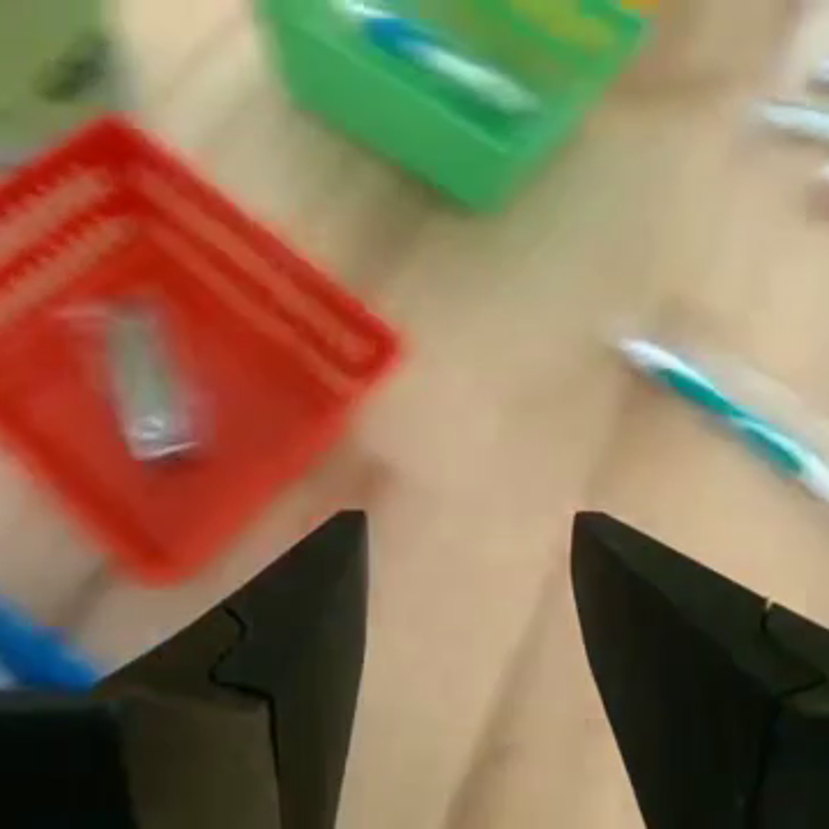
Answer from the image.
Prompt: how far sideways is the red tray at (127,381) from the tool tip
Use a full sentence.
Response: To line the gripper up with the red tray at (127,381), it needs to move 11.7 cm to the left.

Prompt: Can you tell how far the red tray at (127,381) is from the camera? Use a full sentence.
Response: The distance from the camera to the red tray at (127,381) is 28.4 cm.

